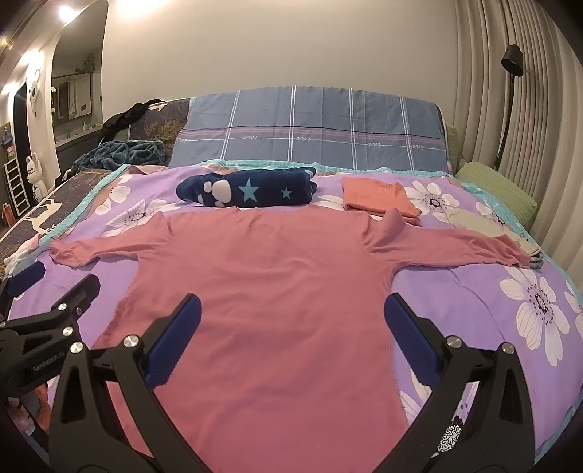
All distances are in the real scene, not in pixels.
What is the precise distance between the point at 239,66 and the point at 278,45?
0.900ft

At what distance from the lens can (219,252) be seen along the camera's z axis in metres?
0.367

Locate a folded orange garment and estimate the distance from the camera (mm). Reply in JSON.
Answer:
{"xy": [379, 198], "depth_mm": 564}

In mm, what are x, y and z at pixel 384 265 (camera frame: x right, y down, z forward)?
(146, 54, 328)

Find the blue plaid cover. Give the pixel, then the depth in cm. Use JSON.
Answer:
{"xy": [310, 124], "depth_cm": 102.4}

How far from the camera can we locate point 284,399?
0.578 feet

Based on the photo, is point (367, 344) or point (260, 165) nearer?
point (367, 344)

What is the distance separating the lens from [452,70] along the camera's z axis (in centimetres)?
97.4

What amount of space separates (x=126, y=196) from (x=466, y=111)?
1980 millimetres

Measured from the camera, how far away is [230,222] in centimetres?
44.5

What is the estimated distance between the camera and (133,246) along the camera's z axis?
1.191 ft

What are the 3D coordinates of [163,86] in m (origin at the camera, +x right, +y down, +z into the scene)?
(-0.882, -1.002, 1.114)

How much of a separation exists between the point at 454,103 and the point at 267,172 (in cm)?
158.0

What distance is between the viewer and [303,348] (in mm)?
228

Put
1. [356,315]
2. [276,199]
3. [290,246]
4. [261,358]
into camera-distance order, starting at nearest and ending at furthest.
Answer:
[261,358] → [356,315] → [290,246] → [276,199]

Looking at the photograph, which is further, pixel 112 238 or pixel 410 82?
pixel 410 82

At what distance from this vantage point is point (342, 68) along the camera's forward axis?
1077 millimetres

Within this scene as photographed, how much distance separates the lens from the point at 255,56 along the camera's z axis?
1.053 metres

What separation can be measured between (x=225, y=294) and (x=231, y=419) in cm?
17.2
